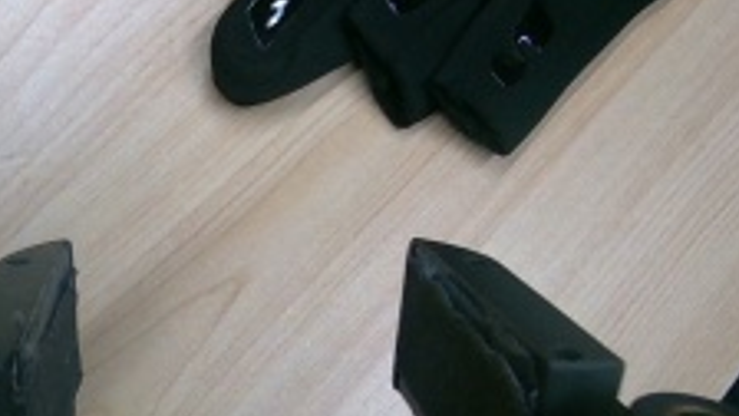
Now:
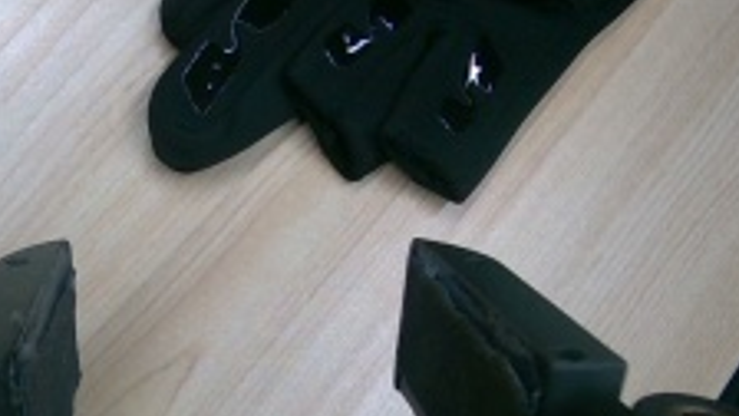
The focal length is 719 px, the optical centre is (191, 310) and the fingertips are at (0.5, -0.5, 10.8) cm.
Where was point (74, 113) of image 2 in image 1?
[138, 42]
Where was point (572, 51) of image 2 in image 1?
[622, 19]
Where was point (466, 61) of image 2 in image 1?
[519, 19]
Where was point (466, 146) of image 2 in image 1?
[515, 102]
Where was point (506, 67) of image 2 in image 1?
[557, 29]
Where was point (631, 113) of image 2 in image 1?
[675, 86]
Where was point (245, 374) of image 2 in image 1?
[290, 303]
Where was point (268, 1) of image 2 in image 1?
out of view
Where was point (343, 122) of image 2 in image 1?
[398, 68]
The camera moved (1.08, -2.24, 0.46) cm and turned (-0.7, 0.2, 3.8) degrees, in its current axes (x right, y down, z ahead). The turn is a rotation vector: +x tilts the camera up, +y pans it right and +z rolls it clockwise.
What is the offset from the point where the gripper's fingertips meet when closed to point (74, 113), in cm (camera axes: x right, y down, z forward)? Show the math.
In image 1: (138, 42)
Lens distortion: small
Without the rotation = (138, 42) rotated by (0.7, -0.2, -3.8) degrees = (117, 36)
Disparity in y = 36 - 113 = -77 px
Pixels from centre = 36 - 310 = -274 px
Depth = (focal length · move down - pixels from centre · move ahead) / disparity = (719 · (-2.24) - (-274) · 0.46) / (-77) = (-1610.56 - (-126.04)) / (-77) = -1484.52 / (-77) = 19.3 cm
Right of the camera = (x - centre x) · depth / focal length = (74 - 191) · 19.3 / 719 = -3.1 cm
Down from the camera = (y - centre y) · depth / focal length = (113 - 310) · 19.3 / 719 = -5.3 cm
Offset = (right, down, depth) - fingertips = (-3.1, -5.3, 19.3) - (0.5, -0.5, 10.8) = (-3.6, -4.8, 8.5) cm
Would the fingertips close on that exact spot? no
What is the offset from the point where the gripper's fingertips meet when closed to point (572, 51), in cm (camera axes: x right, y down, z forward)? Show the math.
In image 1: (622, 19)
Lens distortion: small
Without the rotation = (622, 19) rotated by (0.7, -0.2, -3.8) degrees = (600, -19)
Disparity in y = -19 - 51 = -70 px
Pixels from centre = -19 - 310 = -329 px
Depth = (focal length · move down - pixels from centre · move ahead) / disparity = (719 · (-2.24) - (-329) · 0.46) / (-70) = (-1610.56 - (-151.34)) / (-70) = -1459.22 / (-70) = 20.8 cm
Right of the camera = (x - centre x) · depth / focal length = (572 - 191) · 20.8 / 719 = 11.0 cm
Down from the camera = (y - centre y) · depth / focal length = (51 - 310) · 20.8 / 719 = -7.5 cm
Offset = (right, down, depth) - fingertips = (11.0, -7.5, 20.8) - (0.5, -0.5, 10.8) = (10.5, -7.0, 10.0) cm
Would the fingertips close on that exact spot? no
